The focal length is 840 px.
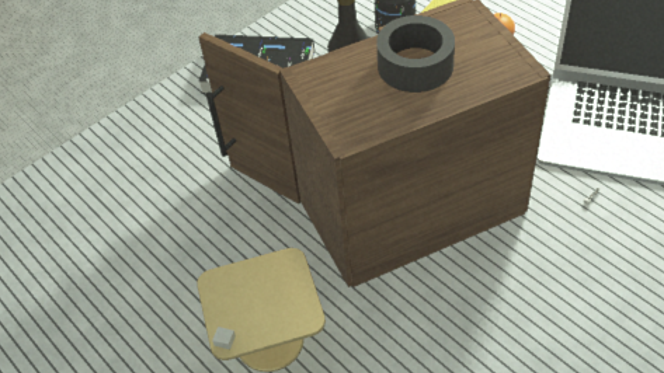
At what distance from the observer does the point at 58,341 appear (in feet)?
4.357

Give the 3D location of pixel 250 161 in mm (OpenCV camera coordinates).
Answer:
(-142, -43, 1466)

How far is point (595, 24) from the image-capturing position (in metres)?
1.572

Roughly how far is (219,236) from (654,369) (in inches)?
27.93

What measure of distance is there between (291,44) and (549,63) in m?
0.509

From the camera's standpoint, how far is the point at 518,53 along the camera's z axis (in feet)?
3.977

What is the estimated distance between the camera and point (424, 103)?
116.4cm

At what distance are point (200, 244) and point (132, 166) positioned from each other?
0.234 metres

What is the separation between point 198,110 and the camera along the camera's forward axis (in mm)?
1631

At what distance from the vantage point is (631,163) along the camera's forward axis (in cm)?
145.7

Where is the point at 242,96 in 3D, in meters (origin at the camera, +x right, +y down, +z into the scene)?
(-0.142, -0.143, 1.329)

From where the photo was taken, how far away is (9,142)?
270.3 centimetres

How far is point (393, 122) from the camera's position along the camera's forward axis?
45.06 inches

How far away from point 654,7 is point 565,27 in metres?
0.160

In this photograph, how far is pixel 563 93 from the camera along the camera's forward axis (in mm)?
1574

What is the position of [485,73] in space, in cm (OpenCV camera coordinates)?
(21.6, -16.0, 119.2)
